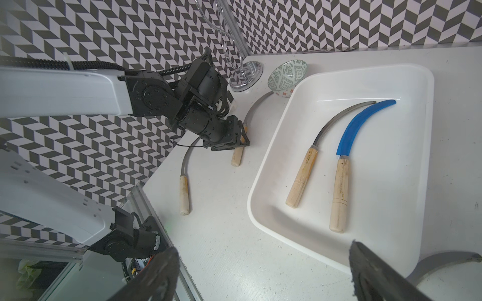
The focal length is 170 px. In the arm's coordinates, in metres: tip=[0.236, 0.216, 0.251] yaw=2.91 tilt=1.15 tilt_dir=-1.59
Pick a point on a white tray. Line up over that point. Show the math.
White tray: at (390, 149)
Where the gripper would land: (314, 277)
Gap right in the image ≈ 0.174 m
Gap up in the image ≈ 0.182 m
Image right, in the arm's axes = (cos(yaw), sin(yaw)) = (cos(2.91), sin(2.91)) = (-0.973, 0.230)
Image up, in the arm's axes = (-sin(yaw), cos(yaw)) = (-0.230, -0.973)
Move = gap right × image right + gap up × image up = 0.174 × (-0.973, 0.230) + 0.182 × (-0.230, -0.973) = (-0.211, -0.137) m
Goal = tip + move = (0.236, 0.216) + (-0.211, -0.137) = (0.025, 0.079) m
Length of the move = √((-0.211)² + (-0.137)²) = 0.252 m
Already lined up (within 0.02 m)? 0.252 ≥ 0.02, so no
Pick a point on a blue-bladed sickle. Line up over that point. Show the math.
Blue-bladed sickle: at (340, 192)
Where the gripper would land: (314, 277)
Gap right in the image ≈ 0.071 m
Gap up in the image ≈ 0.116 m
Image right, in the arm's axes = (cos(yaw), sin(yaw)) = (cos(2.91), sin(2.91)) = (-0.973, 0.230)
Image up, in the arm's axes = (-sin(yaw), cos(yaw)) = (-0.230, -0.973)
Move = gap right × image right + gap up × image up = 0.071 × (-0.973, 0.230) + 0.116 × (-0.230, -0.973) = (-0.096, -0.097) m
Goal = tip + move = (0.236, 0.216) + (-0.096, -0.097) = (0.140, 0.119) m
Length of the move = √((-0.096)² + (-0.097)²) = 0.136 m
Already lined up (within 0.02 m)? 0.136 ≥ 0.02, so no
